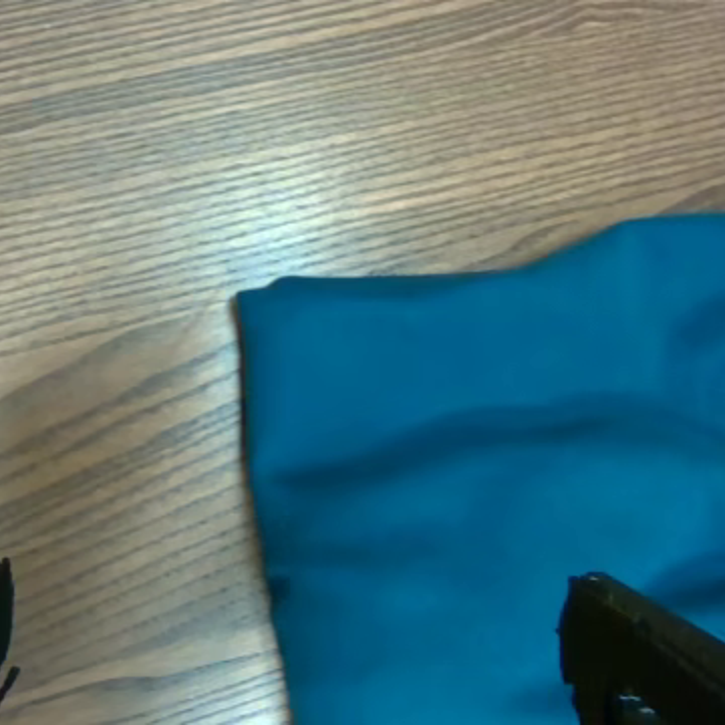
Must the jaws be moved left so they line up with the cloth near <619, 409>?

no

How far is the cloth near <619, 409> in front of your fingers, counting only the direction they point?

0.148 m ahead.

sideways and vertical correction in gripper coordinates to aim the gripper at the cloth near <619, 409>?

Move the gripper 0.127 m right and 0.055 m down.

